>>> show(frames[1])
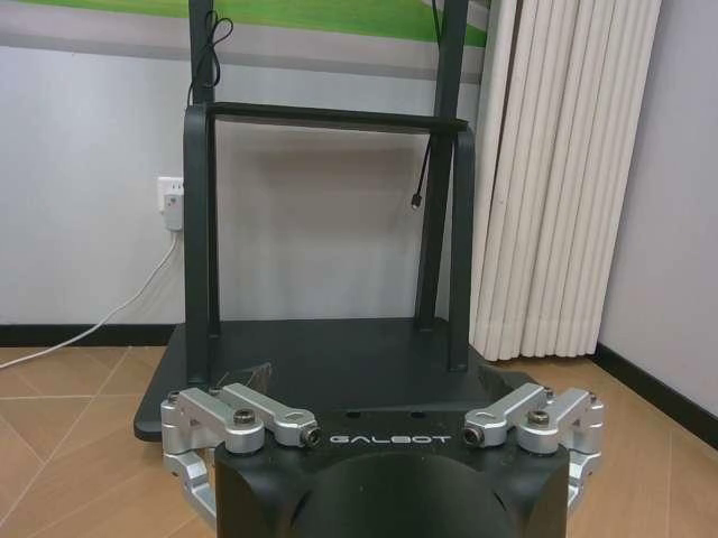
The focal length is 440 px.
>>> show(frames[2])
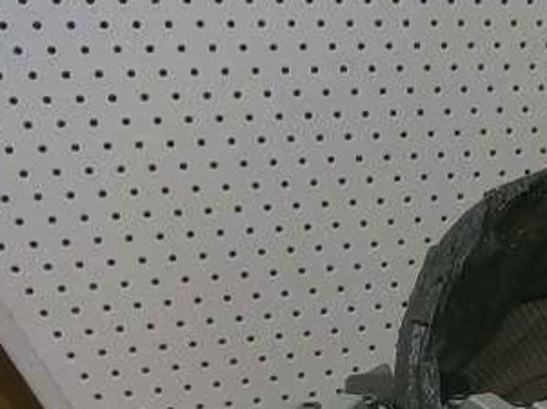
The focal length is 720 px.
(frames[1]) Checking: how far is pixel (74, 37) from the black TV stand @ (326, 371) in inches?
34.5 inches
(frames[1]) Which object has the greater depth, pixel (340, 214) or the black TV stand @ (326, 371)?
Pixel (340, 214)
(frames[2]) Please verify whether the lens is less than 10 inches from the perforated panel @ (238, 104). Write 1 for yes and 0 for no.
0
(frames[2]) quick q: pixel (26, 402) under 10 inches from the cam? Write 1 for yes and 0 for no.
0
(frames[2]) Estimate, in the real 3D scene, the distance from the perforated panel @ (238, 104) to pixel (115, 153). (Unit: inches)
3.1 inches
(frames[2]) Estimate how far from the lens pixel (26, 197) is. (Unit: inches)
17.6 inches
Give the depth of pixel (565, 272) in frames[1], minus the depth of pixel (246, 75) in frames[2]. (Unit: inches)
24.9 inches
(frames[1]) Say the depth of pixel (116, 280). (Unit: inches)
42.1 inches
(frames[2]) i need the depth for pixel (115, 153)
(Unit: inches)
17.6 inches
